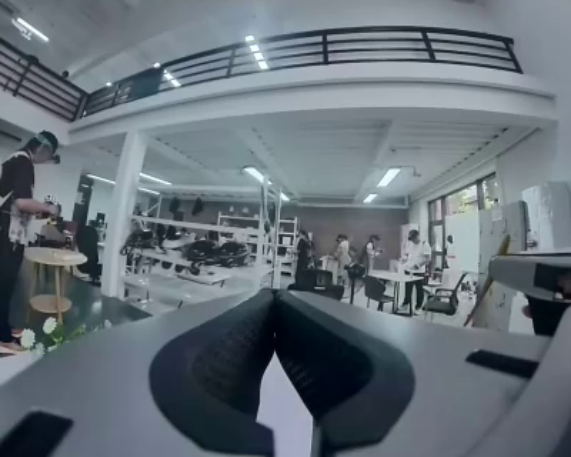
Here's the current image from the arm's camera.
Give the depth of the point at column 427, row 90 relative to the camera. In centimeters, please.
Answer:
174.5 cm
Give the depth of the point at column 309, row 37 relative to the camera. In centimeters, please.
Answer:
228.5 cm
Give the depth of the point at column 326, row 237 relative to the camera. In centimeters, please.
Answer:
695.8 cm
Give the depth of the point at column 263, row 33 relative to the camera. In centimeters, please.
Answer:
341.7 cm
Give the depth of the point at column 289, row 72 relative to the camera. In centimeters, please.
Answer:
198.6 cm
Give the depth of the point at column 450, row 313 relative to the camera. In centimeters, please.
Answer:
286.4 cm
